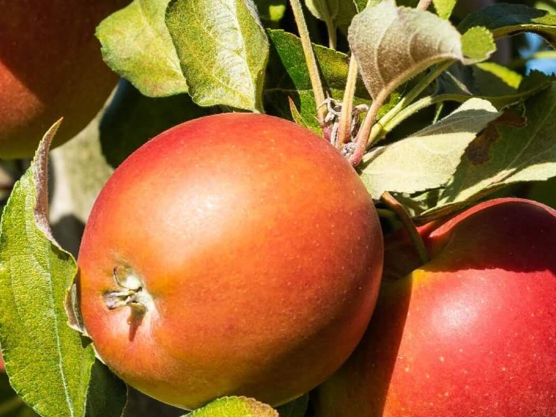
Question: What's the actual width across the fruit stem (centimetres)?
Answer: 0.3

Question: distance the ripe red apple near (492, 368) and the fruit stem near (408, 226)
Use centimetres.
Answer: 4.1

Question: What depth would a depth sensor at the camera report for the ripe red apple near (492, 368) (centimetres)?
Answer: 40.4

